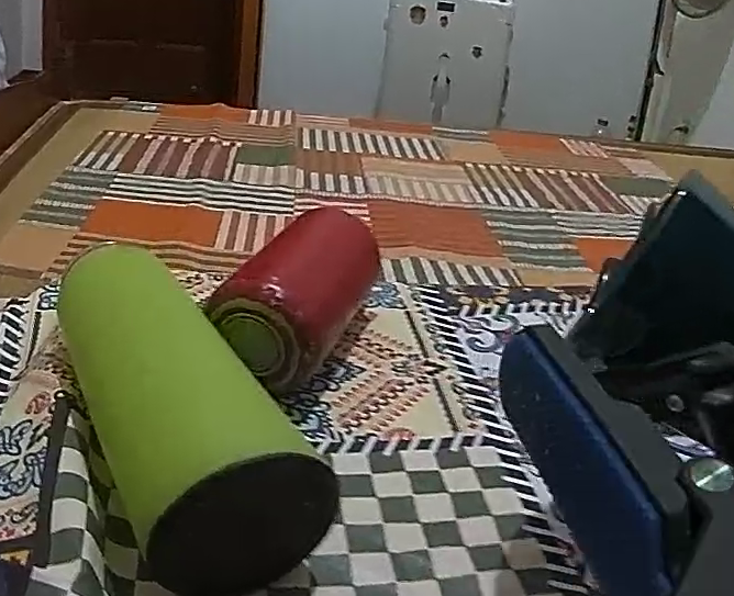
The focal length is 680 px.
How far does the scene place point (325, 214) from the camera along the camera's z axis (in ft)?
1.199

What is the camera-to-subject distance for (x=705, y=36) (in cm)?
197.3

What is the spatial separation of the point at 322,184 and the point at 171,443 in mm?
899

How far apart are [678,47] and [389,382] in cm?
225.9

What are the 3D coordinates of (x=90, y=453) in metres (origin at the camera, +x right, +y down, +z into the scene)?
(-0.101, 0.064, 0.240)

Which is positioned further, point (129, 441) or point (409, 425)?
point (409, 425)

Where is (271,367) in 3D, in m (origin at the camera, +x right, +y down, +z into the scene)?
(-0.041, 0.031, 0.301)

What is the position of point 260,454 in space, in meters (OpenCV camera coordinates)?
(-0.028, 0.046, 0.189)

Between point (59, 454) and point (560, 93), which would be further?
point (560, 93)

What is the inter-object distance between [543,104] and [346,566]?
229.5cm

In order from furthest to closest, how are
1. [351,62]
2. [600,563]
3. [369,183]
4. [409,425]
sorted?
[351,62]
[369,183]
[409,425]
[600,563]

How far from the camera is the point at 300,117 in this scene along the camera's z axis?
137.4 cm

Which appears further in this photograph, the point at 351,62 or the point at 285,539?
the point at 351,62

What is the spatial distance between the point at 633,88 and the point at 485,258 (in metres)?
1.781

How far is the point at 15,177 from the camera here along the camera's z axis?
920 mm

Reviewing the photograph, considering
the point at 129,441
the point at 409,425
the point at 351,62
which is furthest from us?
the point at 351,62

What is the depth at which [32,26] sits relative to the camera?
2447 millimetres

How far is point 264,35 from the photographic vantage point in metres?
2.079

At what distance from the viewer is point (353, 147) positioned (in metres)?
1.248

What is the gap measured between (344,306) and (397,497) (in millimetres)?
101

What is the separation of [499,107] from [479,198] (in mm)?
928

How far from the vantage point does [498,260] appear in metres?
0.902

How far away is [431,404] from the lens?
329 millimetres
